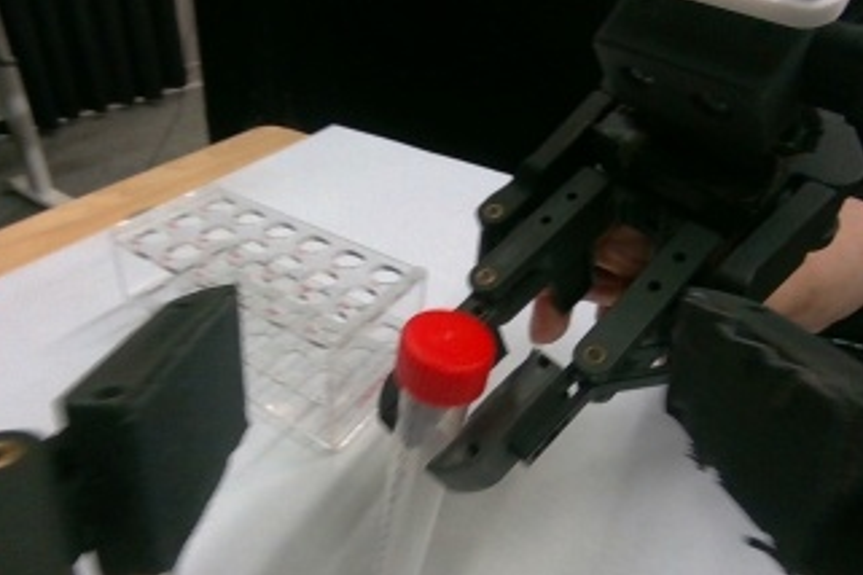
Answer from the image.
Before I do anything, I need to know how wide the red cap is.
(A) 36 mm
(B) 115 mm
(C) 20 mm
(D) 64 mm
(C)
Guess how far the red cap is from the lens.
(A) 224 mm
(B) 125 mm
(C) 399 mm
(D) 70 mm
(B)
